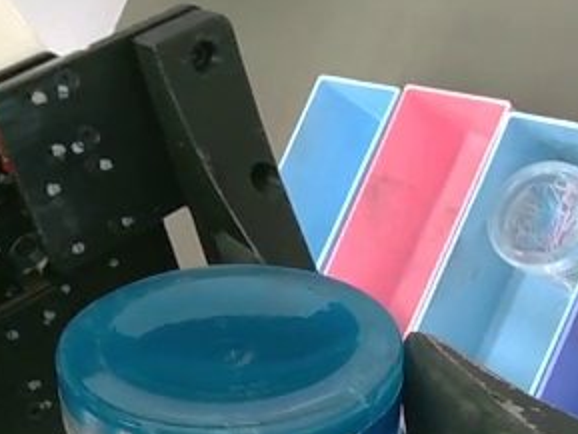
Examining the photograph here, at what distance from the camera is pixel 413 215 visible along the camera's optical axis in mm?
518

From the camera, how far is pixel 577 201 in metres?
0.42

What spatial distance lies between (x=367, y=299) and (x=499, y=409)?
46 mm

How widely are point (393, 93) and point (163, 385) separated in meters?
0.39

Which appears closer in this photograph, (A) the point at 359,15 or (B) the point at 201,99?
(B) the point at 201,99

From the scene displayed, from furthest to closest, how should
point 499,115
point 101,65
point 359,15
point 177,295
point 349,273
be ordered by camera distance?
point 359,15, point 349,273, point 499,115, point 101,65, point 177,295

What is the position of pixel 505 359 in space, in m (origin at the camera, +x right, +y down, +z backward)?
(0.124, 0.082, -0.463)

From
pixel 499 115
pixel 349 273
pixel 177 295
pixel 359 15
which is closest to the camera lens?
pixel 177 295

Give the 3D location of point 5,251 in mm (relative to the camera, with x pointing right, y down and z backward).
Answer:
(-71, 8, -189)

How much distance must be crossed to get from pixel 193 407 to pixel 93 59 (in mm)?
97

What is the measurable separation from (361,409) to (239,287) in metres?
0.04

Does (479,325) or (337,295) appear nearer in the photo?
(337,295)

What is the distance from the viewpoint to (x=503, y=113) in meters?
0.44

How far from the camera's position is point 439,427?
4.99 inches

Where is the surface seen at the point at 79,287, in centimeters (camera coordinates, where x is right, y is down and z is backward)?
(-5.4, 1.8, -19.8)

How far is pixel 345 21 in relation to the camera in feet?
2.12

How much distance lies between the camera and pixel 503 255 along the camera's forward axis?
42.8 cm

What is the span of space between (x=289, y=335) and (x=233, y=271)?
2.6 cm

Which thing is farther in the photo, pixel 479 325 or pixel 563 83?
pixel 563 83

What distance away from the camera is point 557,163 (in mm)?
422

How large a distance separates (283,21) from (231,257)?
52.9 centimetres

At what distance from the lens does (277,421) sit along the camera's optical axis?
0.379 ft

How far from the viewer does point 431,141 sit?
50.6 cm
